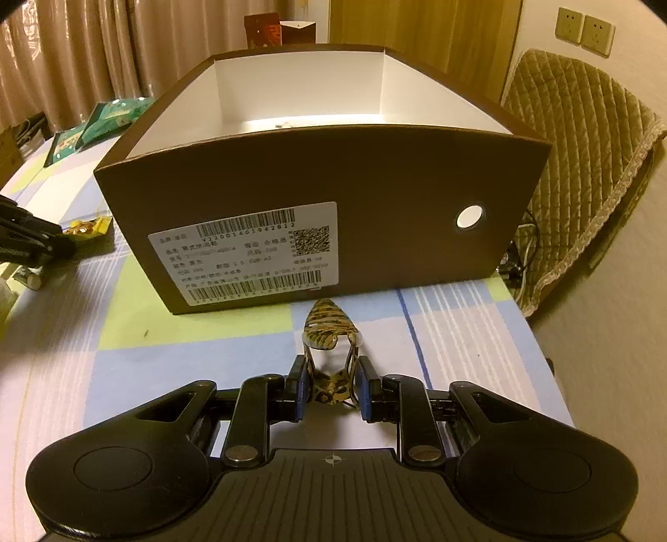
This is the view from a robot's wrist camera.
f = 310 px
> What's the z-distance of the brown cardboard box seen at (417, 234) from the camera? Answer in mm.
Roughly 174 mm
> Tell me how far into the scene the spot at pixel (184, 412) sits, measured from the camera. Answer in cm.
Roughly 6.8 cm
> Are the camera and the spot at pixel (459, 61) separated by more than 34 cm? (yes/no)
Yes
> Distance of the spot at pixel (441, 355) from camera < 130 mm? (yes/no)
No
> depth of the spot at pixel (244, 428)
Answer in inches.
Roughly 2.6 in
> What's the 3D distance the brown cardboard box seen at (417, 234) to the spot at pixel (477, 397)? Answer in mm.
Roughly 114 mm
